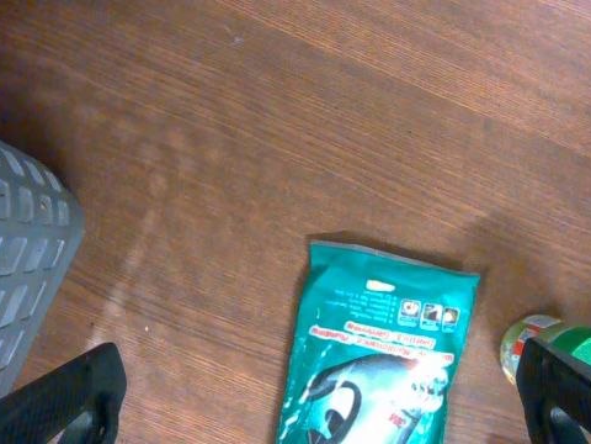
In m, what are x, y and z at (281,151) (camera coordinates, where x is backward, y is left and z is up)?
(-0.346, 0.011, 0.061)

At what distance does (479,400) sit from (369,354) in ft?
0.352

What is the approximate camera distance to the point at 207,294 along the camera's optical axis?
33.6cm

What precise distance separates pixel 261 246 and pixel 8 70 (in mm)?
264

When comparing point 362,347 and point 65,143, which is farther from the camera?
point 65,143

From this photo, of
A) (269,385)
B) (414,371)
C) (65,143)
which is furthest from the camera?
(65,143)

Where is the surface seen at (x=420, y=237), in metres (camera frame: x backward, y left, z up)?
(-0.336, -0.107, -0.013)

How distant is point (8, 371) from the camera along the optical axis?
0.967 ft

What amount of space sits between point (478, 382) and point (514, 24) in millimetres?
322

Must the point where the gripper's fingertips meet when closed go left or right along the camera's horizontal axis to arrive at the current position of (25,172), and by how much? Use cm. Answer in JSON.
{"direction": "left", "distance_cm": 17.0}

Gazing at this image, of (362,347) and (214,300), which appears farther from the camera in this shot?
(214,300)

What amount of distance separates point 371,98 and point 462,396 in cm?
26.6

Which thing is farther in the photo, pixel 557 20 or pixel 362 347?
pixel 557 20

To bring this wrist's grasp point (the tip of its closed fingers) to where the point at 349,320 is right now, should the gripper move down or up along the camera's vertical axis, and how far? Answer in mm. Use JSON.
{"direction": "down", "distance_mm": 43}

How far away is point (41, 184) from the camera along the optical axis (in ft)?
0.880

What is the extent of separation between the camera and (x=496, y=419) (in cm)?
32.1

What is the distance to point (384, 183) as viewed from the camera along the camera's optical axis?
341 millimetres

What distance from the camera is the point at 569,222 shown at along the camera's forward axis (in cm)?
33.4

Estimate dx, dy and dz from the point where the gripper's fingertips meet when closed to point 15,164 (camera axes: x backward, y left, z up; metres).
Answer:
(-0.151, 0.171, 0.068)

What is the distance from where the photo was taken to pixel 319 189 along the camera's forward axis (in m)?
0.342

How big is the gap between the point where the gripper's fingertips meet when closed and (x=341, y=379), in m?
0.236

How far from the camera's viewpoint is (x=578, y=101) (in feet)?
1.126

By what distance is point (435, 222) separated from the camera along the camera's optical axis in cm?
33.7

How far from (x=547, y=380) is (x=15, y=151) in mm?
309

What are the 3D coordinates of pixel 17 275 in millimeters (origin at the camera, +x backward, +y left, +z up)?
(-256, 170, -33)

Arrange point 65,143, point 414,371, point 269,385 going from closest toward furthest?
point 414,371 < point 269,385 < point 65,143

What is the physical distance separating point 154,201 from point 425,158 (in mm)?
234
